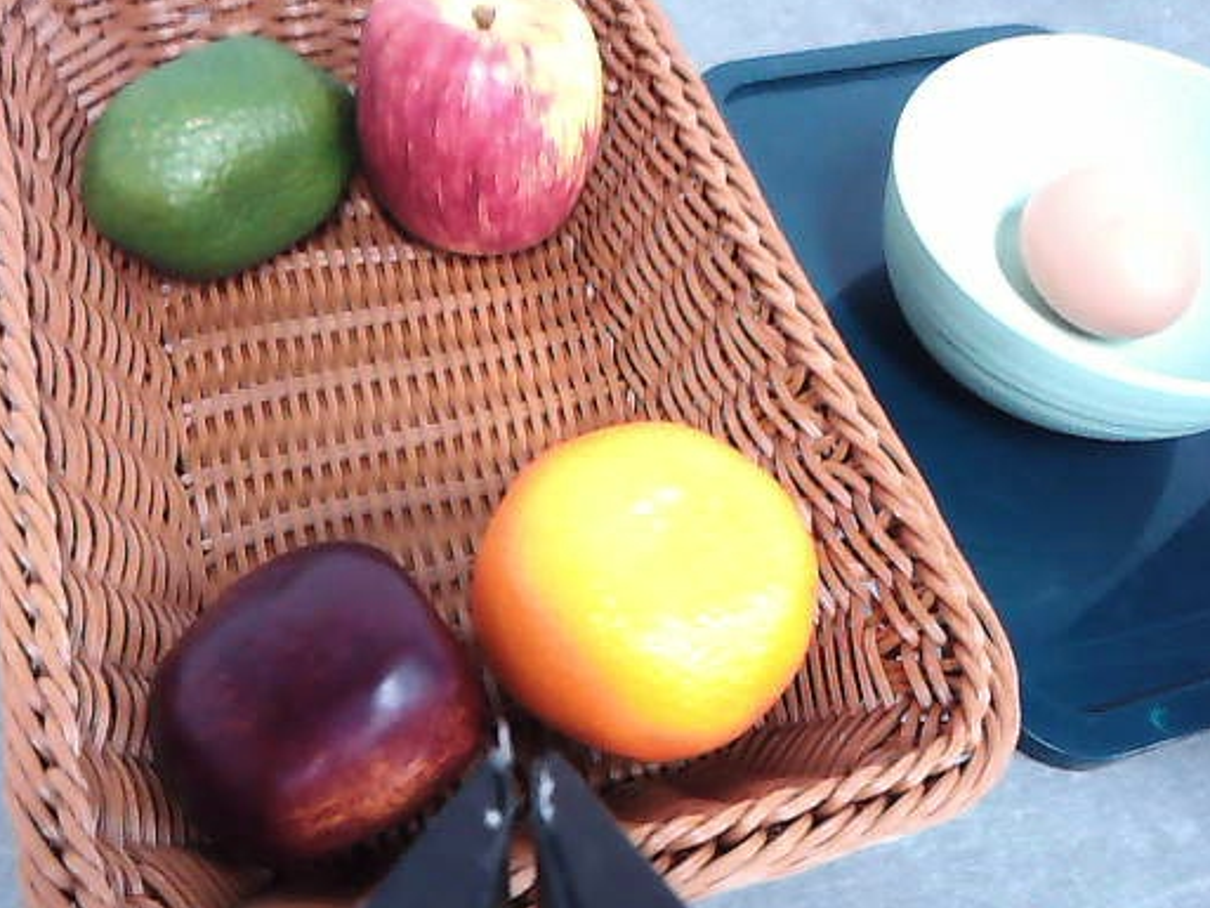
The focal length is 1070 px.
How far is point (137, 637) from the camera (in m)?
0.24
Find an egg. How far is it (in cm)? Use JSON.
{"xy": [1107, 244], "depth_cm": 34.3}
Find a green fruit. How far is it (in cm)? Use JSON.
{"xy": [222, 154], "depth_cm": 28.3}
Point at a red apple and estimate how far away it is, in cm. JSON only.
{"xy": [479, 74], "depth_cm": 27.8}
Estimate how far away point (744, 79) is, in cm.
39.6
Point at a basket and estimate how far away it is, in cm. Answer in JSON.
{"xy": [364, 385], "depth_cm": 30.8}
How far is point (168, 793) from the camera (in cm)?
22.0
